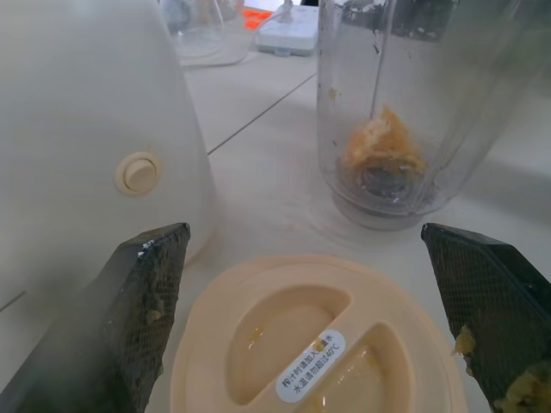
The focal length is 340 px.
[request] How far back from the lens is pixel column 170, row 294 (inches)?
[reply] About 3.2 in.
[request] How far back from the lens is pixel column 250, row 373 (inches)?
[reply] About 6.1 in.
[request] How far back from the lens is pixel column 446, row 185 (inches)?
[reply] About 8.5 in.
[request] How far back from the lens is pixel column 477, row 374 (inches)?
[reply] About 2.9 in.
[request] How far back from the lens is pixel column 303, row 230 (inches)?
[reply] About 9.7 in.
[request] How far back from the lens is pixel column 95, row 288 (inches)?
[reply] About 2.4 in.
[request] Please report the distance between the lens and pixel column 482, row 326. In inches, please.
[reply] About 2.8 in.
